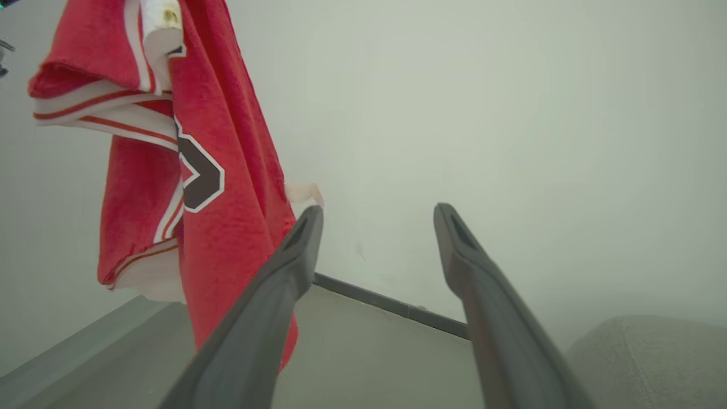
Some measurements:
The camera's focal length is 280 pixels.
### Could you work out the distance between the white wall near (510, 113) and the spot at (416, 271)? It may not be in the frame, in which case answer NOT_FOUND.
43.5 cm

### what is distance of the spot at (333, 63) to the camera
65.3 cm

### Please compute the straight-line distance between the spot at (540, 81) and the spot at (371, 139).
35.2 cm

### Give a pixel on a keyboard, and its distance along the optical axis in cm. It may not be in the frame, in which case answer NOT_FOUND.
NOT_FOUND

### Check whether the camera can see a dark baseboard. (yes/no)
yes

